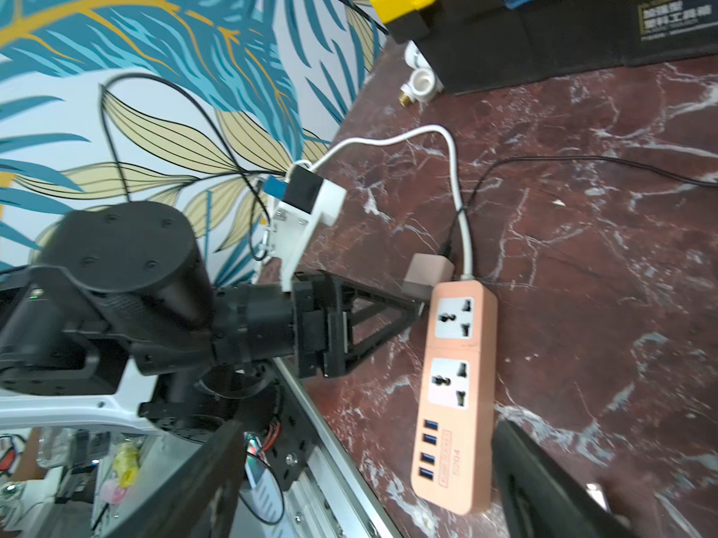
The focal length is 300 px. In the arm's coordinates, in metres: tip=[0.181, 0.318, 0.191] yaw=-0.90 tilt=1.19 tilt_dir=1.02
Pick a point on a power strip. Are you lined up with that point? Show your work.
Power strip: at (451, 475)
Spot straight below the gripper: (541, 464)
Gap right in the image ≈ -0.053 m
Gap up in the image ≈ -0.006 m
Image right, in the arm's axes = (cos(yaw), sin(yaw)) = (cos(-0.90), sin(-0.90)) = (0.622, -0.783)
Image up, in the arm's axes = (-sin(yaw), cos(yaw)) = (0.783, 0.622)
Move = gap right × image right + gap up × image up = -0.053 × (0.622, -0.783) + (-0.006) × (0.783, 0.622) = (-0.038, 0.038) m
Goal = tip + move = (0.181, 0.318) + (-0.038, 0.038) = (0.143, 0.356) m
Length of the move = √((-0.038)² + 0.038²) = 0.054 m
Lined up (within 0.02 m)? 0.054 ≥ 0.02, so no
